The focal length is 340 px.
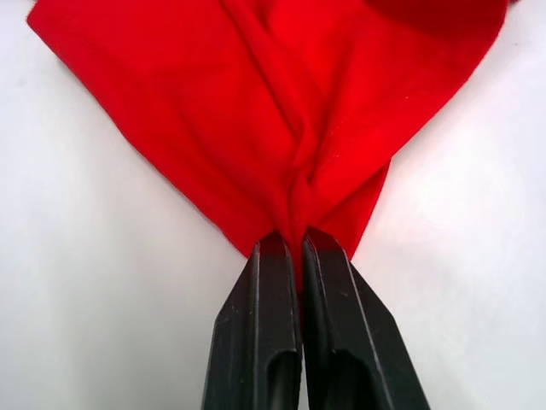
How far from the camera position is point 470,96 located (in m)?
0.11

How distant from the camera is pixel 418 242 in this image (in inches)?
4.01

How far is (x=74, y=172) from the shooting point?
0.14 meters

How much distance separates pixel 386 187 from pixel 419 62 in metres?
0.05

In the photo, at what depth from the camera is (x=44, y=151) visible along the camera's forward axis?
0.494 ft

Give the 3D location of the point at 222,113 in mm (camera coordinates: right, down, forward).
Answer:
(-20, -35, 129)

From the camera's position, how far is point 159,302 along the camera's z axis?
0.12m

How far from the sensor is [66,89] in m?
0.16

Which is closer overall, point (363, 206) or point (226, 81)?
point (363, 206)

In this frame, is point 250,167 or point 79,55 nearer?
point 250,167

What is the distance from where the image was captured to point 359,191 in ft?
0.35

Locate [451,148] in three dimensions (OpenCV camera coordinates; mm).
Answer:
(59, -18, 109)

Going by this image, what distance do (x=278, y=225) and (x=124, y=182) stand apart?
75mm

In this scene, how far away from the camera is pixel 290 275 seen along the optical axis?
0.226 ft

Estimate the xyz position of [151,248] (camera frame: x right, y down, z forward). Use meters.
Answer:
(-0.045, 0.017, 0.123)

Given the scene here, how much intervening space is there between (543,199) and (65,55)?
19.1 centimetres

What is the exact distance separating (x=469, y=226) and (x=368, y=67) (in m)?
0.07

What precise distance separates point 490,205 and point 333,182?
4.9 centimetres

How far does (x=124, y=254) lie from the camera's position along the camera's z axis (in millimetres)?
125

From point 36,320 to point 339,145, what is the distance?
0.13m
